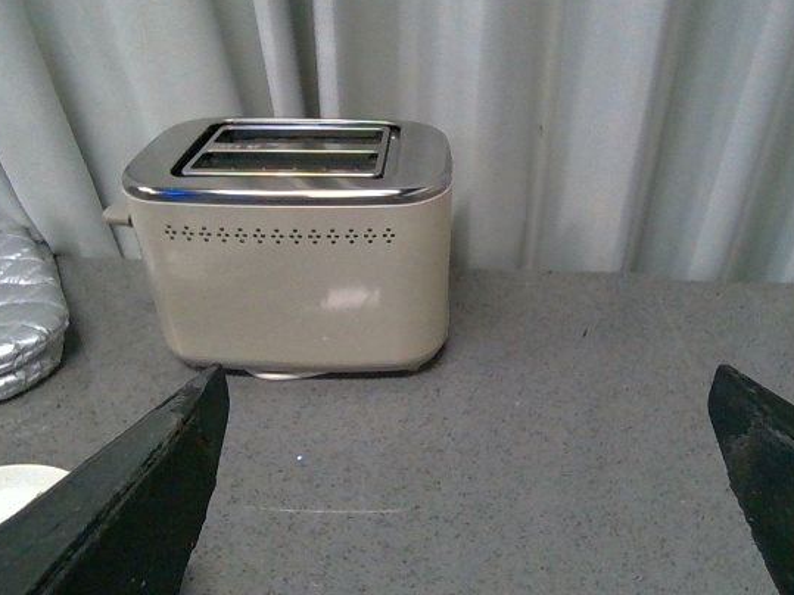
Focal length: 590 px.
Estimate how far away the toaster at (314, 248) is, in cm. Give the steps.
Physical span ≈ 23.5 cm
Opposite edges: (140, 246), (448, 250)
Span in the image = √((448 - 140)² + (250 - 246)²) = 308 px
Depth = focal length · physical span / span in the image = 590 · 23.5 / 308 = 45.0 cm
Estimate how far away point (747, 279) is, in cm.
68.1
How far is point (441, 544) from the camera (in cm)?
37.5
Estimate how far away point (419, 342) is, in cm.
48.4
